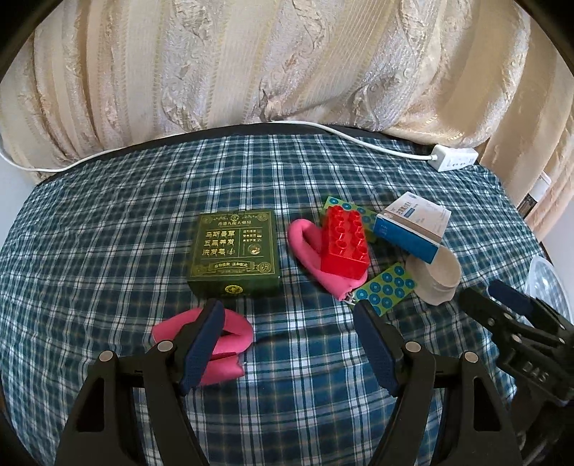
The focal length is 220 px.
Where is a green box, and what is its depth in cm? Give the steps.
Position in the image: (234, 256)
Edge pixels: (190, 256), (277, 251)
Size in the image = sqrt((277 - 190)^2 + (256 - 251)^2) = 87 px
Physical size ≈ 6.3 cm
Distance from the camera = focal length * physical size / size in the image = 220 * 6.3 / 87 = 15.9 cm
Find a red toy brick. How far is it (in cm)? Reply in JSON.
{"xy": [345, 253], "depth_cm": 14.9}
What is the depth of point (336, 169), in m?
0.280
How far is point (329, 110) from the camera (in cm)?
33.3
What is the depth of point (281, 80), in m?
0.278
